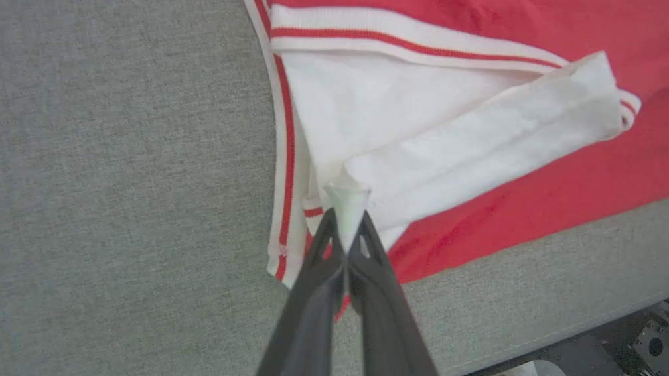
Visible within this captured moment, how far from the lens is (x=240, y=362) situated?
155 millimetres

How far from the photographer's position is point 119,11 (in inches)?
5.76

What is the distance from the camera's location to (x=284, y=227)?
6.06 inches

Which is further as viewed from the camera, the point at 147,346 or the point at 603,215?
the point at 603,215

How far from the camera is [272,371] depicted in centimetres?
5.6

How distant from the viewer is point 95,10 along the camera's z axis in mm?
145

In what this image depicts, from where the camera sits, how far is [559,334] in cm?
18.6

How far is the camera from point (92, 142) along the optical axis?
14.4cm

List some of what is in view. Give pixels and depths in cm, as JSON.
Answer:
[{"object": "white sleeve", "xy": [441, 145], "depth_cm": 12.0}]

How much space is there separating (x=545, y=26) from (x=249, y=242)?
18.3cm

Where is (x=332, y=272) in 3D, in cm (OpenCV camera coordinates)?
(0.0, 2.1, 8.0)

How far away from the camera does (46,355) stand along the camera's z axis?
140 mm

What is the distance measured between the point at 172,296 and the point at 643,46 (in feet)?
0.926

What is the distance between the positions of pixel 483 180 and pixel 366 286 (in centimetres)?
8.0

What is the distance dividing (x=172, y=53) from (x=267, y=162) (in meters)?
0.066

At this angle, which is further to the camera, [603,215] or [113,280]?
[603,215]

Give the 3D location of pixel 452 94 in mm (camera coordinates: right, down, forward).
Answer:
(54, -43, 149)
